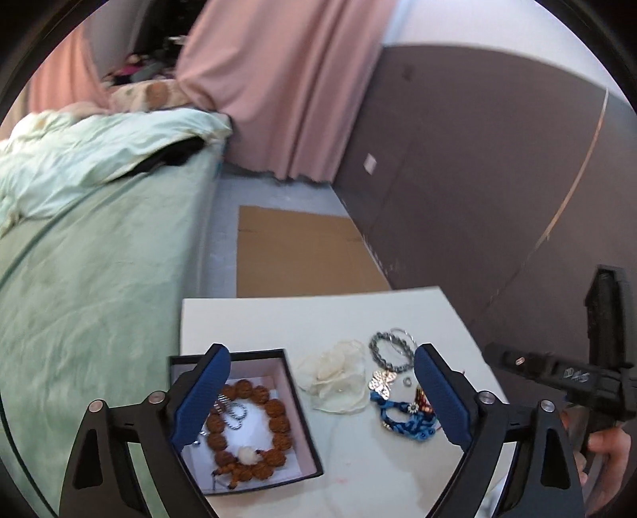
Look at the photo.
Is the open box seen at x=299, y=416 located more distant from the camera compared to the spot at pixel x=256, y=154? No
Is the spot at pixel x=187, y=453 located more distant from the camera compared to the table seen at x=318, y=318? No
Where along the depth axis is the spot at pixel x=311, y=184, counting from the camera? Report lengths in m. Its depth is about 1.717 m.
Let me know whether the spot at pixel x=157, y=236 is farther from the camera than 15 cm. Yes
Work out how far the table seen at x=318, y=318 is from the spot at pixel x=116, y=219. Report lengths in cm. Around 40.4 cm, point to point.
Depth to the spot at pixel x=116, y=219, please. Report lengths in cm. I'd say 32.3 cm.
